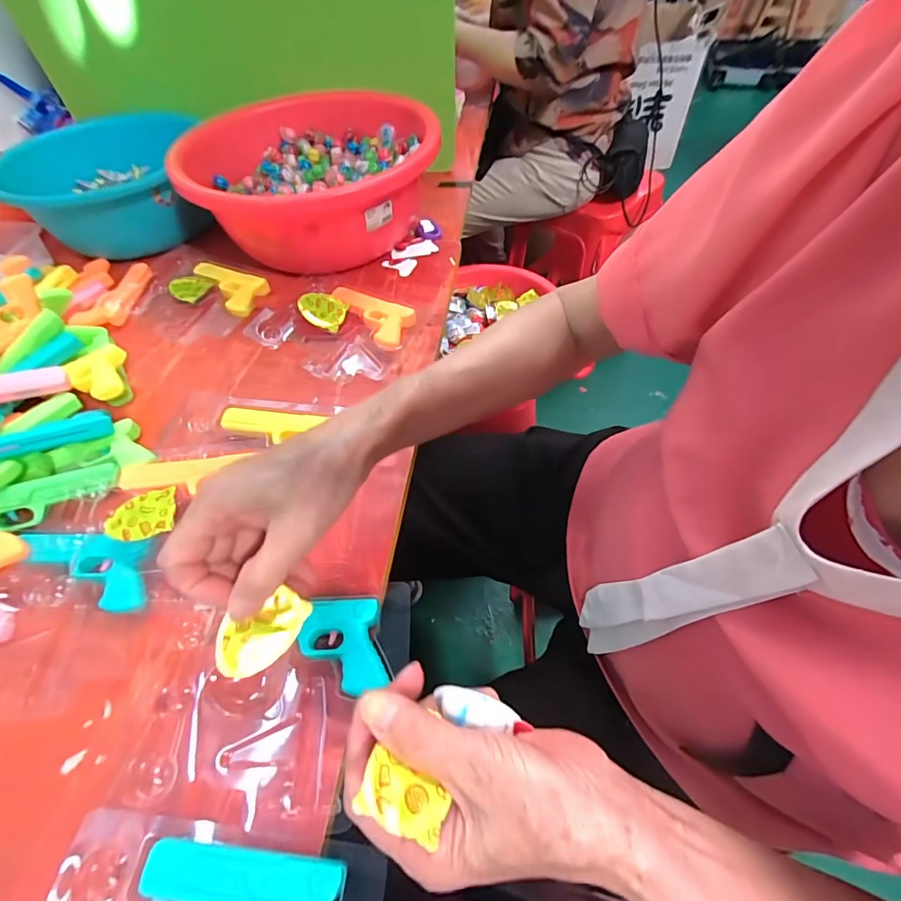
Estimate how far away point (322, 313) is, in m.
0.472
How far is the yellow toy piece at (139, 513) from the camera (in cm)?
32.6
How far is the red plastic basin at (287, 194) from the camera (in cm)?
56.0
